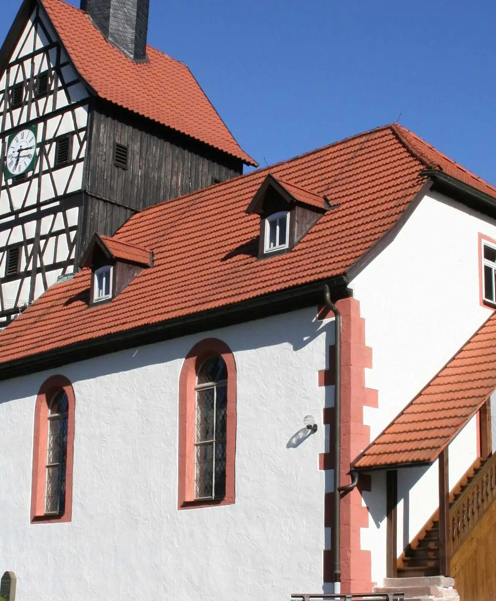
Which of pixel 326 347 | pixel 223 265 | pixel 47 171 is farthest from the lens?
pixel 47 171

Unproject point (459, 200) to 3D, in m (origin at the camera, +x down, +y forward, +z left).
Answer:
(-1.76, 20.95, -3.72)

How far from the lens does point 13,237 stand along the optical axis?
2965 cm

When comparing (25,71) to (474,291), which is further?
(25,71)

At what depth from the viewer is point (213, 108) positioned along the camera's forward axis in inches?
1321

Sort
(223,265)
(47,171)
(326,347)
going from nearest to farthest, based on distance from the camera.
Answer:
1. (326,347)
2. (223,265)
3. (47,171)

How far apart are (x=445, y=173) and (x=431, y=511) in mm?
5537

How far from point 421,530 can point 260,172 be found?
29.1 feet

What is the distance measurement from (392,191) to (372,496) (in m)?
5.25

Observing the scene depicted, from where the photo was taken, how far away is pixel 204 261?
22.5 meters

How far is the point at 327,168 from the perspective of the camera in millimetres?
22673

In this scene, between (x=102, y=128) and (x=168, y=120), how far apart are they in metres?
2.10

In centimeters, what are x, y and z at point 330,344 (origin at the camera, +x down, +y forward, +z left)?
(67, 1828, -126)

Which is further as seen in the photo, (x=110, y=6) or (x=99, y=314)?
(x=110, y=6)

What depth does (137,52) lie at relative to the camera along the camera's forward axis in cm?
3222

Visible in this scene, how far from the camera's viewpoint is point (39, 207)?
2914cm

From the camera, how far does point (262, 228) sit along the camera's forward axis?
2107cm

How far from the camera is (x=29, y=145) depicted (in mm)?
30113

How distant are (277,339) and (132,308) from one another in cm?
436

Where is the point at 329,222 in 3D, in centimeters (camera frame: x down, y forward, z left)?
(-135, 2052, -140)

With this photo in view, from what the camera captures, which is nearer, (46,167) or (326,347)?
(326,347)

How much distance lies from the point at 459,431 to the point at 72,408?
8184mm

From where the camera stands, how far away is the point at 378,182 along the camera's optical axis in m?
20.7
